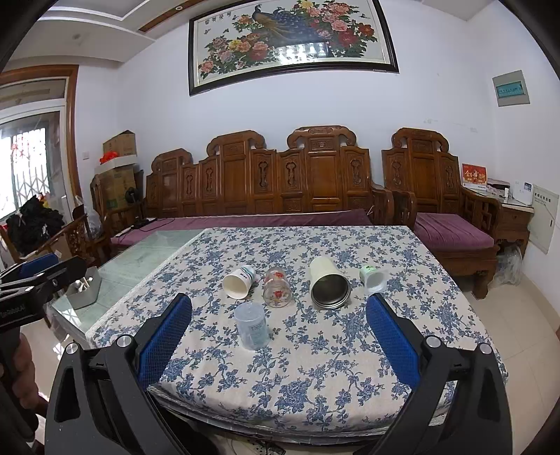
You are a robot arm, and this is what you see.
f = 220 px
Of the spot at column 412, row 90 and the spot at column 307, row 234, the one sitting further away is the spot at column 412, row 90.
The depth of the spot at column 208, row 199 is one hundred seventy-seven centimetres.
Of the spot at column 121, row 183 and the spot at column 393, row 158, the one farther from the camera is the spot at column 121, row 183.
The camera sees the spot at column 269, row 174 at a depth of one hundred sixty-three centimetres.
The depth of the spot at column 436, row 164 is one hundred twenty-eight centimetres.
